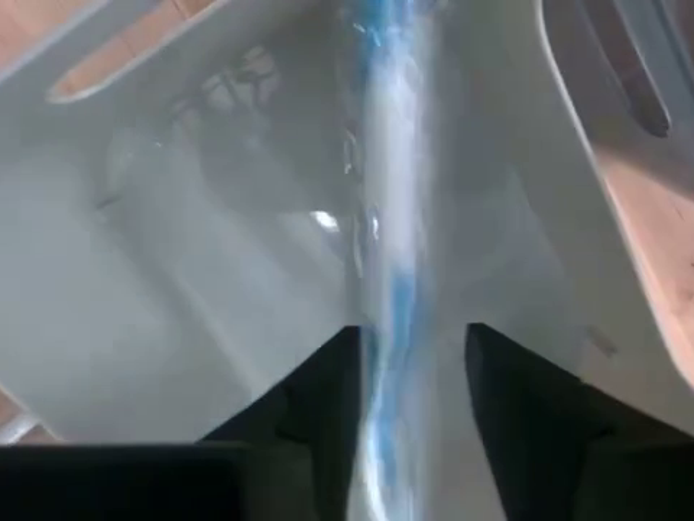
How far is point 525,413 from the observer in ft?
0.235

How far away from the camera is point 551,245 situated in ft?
0.583

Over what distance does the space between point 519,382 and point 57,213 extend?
15.4cm

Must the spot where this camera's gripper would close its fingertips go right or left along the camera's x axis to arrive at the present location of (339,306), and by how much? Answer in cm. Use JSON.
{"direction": "left", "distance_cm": 2.0}

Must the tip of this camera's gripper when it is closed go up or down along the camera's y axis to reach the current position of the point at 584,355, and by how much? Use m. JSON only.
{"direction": "down", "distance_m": 0.023}

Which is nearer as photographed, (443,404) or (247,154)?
(247,154)

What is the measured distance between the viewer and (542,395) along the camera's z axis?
0.067 m

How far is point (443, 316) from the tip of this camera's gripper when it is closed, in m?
0.080

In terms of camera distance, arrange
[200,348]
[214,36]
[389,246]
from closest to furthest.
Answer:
1. [214,36]
2. [389,246]
3. [200,348]

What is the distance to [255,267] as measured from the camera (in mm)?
175

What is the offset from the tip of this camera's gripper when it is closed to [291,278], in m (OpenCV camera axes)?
(-0.038, -0.012, 0.069)

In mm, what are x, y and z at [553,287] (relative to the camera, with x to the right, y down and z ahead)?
(83, 11, 184)

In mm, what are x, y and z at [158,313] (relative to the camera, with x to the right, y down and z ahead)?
(-71, 20, 182)

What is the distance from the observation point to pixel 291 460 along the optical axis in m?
0.049

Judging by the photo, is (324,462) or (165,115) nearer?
(324,462)

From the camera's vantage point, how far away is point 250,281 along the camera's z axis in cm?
17.7

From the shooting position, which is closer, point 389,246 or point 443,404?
point 389,246

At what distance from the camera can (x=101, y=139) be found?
0.155m

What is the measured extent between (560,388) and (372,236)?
3.98 inches

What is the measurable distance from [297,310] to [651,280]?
14.8 cm

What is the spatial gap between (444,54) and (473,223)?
6.0cm

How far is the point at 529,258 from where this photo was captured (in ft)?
0.587

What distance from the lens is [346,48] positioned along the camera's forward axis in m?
0.147

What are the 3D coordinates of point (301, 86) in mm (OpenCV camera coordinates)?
(-14, -56, 151)

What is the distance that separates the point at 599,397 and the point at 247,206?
130mm

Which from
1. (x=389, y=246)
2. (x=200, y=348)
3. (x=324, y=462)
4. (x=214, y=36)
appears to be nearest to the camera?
(x=324, y=462)

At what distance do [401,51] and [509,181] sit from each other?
6.1cm
